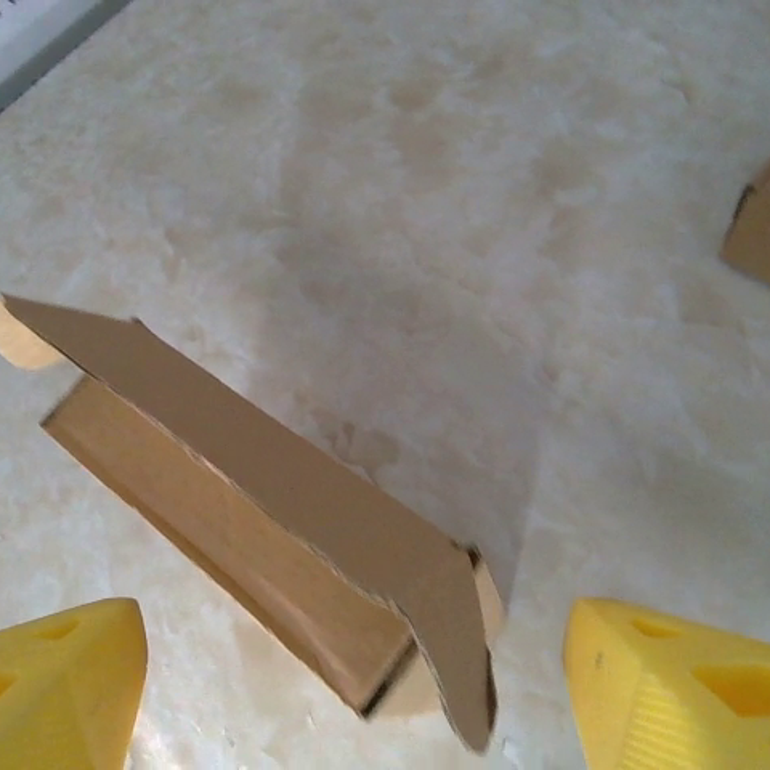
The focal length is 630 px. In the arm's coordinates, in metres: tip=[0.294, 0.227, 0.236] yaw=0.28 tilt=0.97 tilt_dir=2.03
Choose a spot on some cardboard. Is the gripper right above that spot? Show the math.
Cardboard: at (348, 621)
Spot straight below the gripper: (403, 656)
Offset right in the picture ≈ -0.020 m
Offset up in the picture ≈ 0.013 m
Picture right, in the arm's axes = (cos(yaw), sin(yaw)) = (cos(0.28), sin(0.28)) = (0.961, 0.276)
Picture up, in the arm's axes = (-sin(yaw), cos(yaw)) = (-0.276, 0.961)
Move = offset right × picture right + offset up × picture up = -0.020 × (0.961, 0.276) + 0.013 × (-0.276, 0.961) = (-0.023, 0.007) m
New position = tip + move = (0.294, 0.227) + (-0.023, 0.007) = (0.271, 0.234) m
Length of the move = √((-0.023)² + 0.007²) = 0.024 m
Lined up (within 0.02 m)? 0.024 ≥ 0.02, so no
